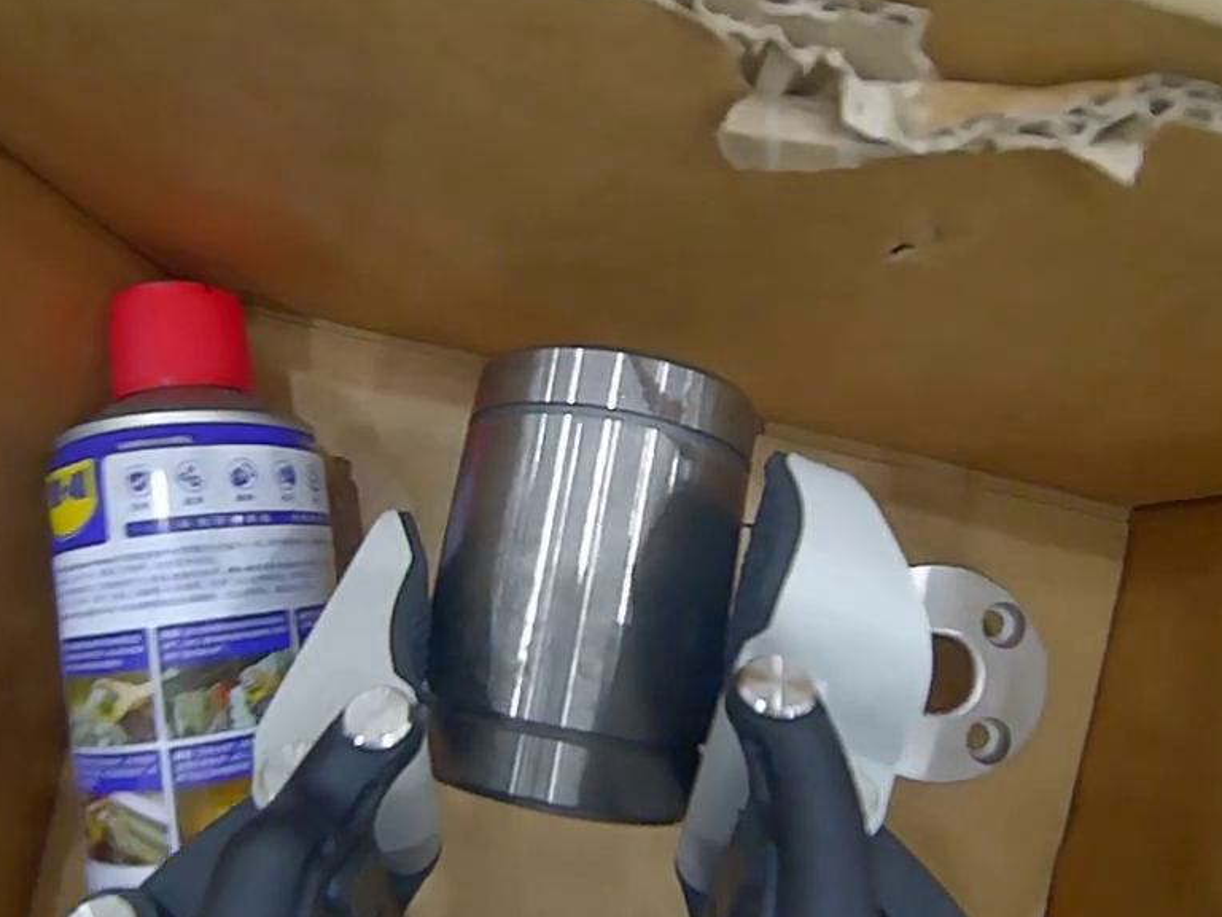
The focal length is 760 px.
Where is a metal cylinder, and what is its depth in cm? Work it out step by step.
Pixel: (599, 489)
Edges: (544, 807), (635, 355)
Size in the image = sqrt((635 - 544)**2 + (807 - 355)**2) = 461 px
Real size ~ 6.2 cm
Depth = focal length * real size / size in the image = 760 * 6.2 / 461 = 10.2 cm
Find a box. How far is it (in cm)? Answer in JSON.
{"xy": [1101, 128], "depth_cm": 7.3}
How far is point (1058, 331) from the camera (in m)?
0.116
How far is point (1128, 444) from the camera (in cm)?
15.9
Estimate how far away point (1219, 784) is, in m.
0.163
